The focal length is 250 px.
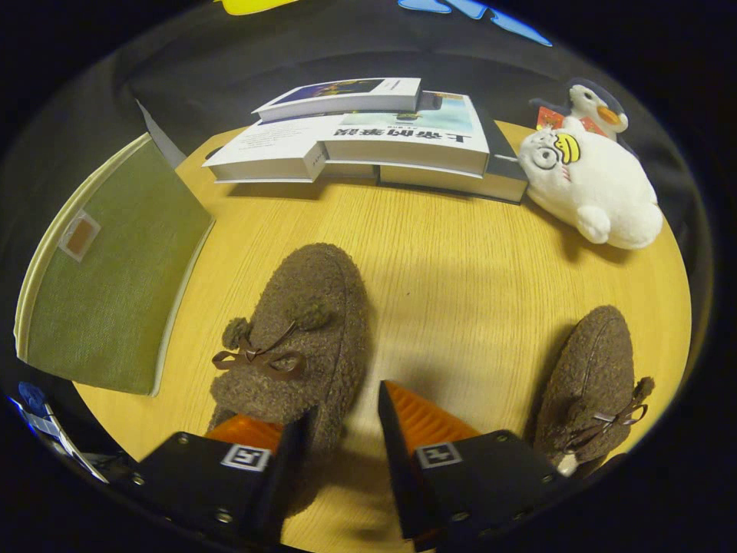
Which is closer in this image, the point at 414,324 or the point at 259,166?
the point at 414,324

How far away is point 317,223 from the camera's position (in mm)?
258

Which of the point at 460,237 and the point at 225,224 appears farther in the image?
the point at 225,224

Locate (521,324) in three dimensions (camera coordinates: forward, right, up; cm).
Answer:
(17.2, 12.3, -4.2)

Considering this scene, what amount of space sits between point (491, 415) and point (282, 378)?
0.480ft

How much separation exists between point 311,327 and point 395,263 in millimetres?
117

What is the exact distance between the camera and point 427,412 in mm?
102

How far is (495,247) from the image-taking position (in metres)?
0.214

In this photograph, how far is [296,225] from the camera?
261 millimetres

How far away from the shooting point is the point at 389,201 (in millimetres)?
262

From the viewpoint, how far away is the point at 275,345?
0.117 m

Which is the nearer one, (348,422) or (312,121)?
(348,422)

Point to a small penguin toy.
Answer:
[593, 104]

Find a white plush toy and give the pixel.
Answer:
[589,185]

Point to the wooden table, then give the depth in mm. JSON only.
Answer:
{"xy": [460, 253], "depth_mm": 215}

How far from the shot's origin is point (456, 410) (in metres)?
0.146

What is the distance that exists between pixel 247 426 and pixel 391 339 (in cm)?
12.4

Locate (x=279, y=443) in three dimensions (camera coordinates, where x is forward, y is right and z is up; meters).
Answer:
(0.073, -0.033, -0.075)

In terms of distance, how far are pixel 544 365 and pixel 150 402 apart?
15.16 inches

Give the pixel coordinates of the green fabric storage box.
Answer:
(114, 284)

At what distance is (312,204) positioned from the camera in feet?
0.906
